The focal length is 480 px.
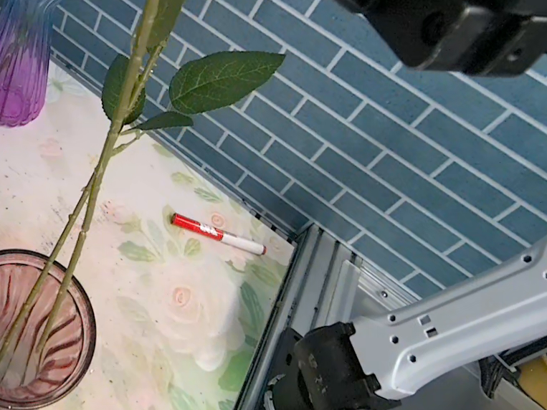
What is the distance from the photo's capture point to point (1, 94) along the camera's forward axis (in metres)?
0.575

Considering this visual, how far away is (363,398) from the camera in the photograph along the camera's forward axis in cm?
49.9

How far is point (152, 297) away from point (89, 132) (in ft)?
0.864

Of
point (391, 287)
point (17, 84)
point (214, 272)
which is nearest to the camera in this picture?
point (17, 84)

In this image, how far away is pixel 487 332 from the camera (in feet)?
1.524

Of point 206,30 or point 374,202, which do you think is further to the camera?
point 374,202

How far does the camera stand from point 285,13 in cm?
69.8

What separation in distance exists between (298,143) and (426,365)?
39.1cm

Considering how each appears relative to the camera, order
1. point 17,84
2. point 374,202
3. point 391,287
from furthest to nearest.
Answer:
point 391,287 > point 374,202 > point 17,84

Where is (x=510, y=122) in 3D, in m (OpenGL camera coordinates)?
(0.264, 0.098, -0.721)

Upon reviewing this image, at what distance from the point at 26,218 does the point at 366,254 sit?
1.810 feet

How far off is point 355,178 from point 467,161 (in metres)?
0.135

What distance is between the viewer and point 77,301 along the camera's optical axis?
308mm

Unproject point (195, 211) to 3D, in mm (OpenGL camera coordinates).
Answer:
(-118, -12, -732)

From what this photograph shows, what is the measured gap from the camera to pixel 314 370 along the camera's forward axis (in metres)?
0.528

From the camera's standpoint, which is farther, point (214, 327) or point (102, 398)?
point (214, 327)

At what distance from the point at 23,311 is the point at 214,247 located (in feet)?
1.431

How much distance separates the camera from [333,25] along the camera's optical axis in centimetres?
69.4

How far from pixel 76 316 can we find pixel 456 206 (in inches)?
24.13

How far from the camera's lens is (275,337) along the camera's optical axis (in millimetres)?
682

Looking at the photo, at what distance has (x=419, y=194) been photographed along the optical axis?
802mm

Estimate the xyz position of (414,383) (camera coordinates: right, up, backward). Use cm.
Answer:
(10.6, -13.9, -49.1)

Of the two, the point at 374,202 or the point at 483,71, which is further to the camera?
the point at 374,202
